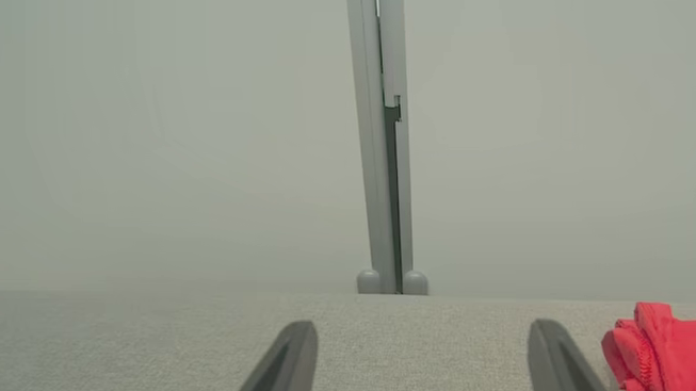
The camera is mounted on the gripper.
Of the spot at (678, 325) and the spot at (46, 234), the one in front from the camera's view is the spot at (678, 325).
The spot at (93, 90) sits 85.9 cm from the camera.
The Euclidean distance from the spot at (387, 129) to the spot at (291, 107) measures 14.0 cm.
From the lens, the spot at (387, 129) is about 78.7 cm away.
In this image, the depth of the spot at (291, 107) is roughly 79.6 cm.
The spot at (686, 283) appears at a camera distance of 71.6 cm.
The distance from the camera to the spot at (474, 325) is 42.8 cm.
